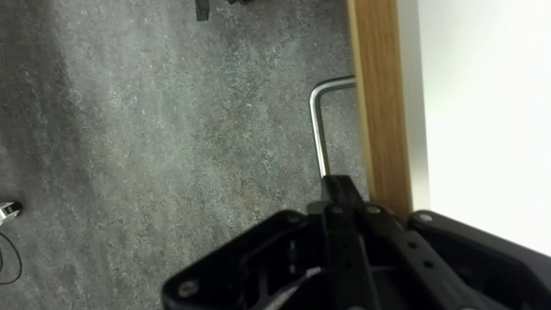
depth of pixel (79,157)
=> 1.26 metres
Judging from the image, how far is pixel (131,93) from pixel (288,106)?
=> 0.57 metres
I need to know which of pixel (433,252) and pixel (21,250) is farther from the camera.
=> pixel (21,250)
